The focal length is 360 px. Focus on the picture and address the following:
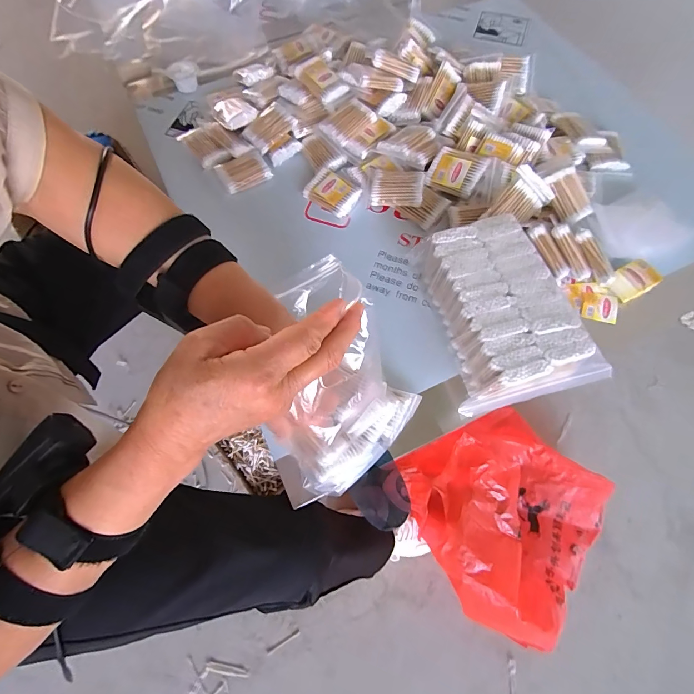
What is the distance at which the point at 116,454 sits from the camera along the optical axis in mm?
209

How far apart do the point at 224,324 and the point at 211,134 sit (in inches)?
19.45

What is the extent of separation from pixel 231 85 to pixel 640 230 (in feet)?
2.22

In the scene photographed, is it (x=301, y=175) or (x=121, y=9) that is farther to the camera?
(x=121, y=9)

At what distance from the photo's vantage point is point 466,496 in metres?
0.65

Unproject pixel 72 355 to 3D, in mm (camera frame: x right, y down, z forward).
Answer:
(-352, 12, 451)

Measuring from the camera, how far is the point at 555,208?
517 mm

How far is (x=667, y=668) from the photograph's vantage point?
28.38 inches

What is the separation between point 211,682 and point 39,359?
0.72 metres

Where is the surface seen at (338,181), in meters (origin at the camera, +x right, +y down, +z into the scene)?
(-0.015, -0.248, 0.556)

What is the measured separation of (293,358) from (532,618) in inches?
27.02

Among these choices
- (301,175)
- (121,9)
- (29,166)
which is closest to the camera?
(29,166)

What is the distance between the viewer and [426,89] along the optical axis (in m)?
0.59

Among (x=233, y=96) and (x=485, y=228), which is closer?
(x=485, y=228)

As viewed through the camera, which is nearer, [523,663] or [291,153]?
[291,153]

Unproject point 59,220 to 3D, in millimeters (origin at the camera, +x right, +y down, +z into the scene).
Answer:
(-211, -92, 260)

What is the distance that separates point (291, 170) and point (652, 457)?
102.3 centimetres

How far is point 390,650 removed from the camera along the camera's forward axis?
71.1 centimetres

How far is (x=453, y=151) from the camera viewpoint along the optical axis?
0.54 meters

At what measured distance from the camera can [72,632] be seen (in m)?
0.29

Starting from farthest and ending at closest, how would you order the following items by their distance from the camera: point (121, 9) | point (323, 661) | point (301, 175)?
point (121, 9)
point (323, 661)
point (301, 175)

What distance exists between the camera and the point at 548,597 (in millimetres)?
665

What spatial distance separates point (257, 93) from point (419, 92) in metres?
0.26
